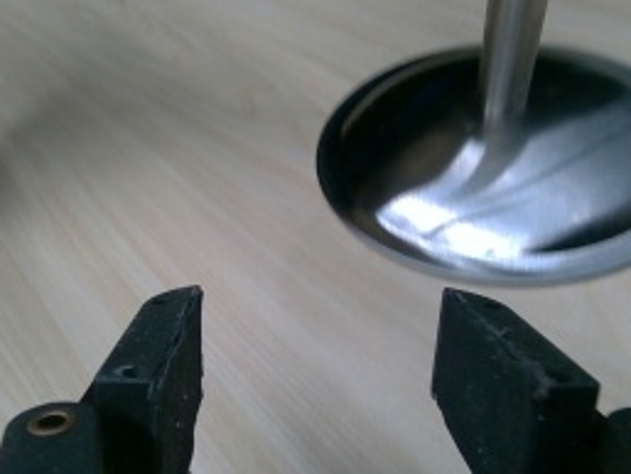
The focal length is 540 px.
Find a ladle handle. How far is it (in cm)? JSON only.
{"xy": [514, 18], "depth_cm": 17.4}
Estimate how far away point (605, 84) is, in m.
0.22
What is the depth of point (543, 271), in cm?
17.6
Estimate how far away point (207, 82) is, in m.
0.29
